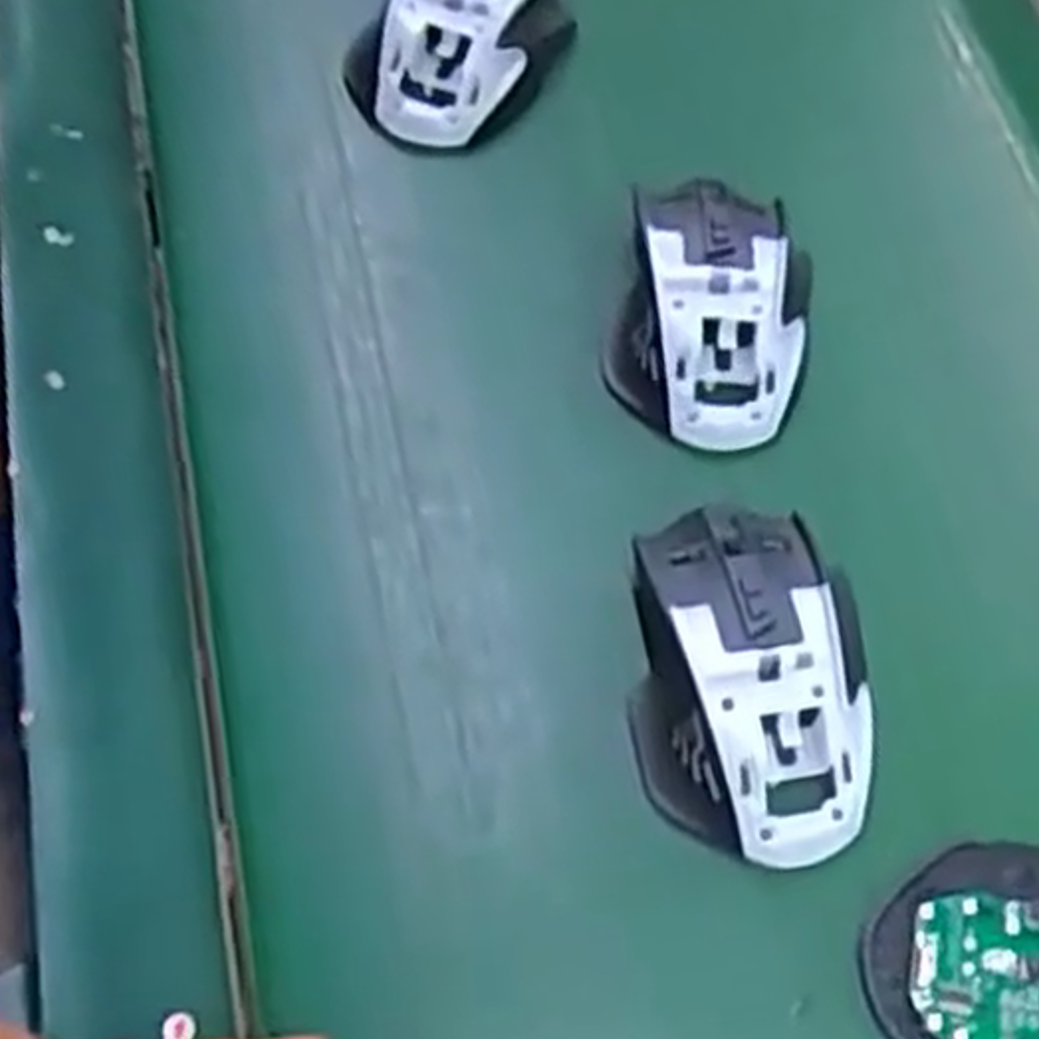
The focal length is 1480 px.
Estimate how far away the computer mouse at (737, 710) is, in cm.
46.5
